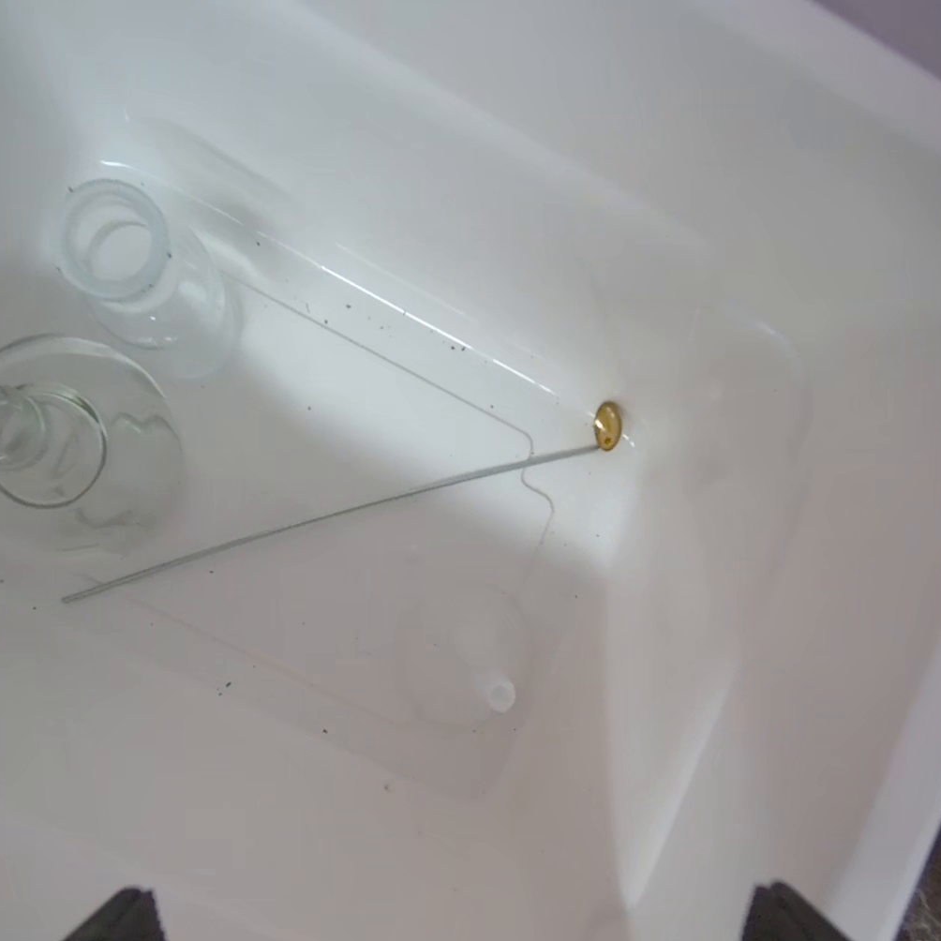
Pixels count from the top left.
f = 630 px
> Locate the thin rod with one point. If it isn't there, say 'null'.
(351, 510)
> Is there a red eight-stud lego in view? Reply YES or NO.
NO
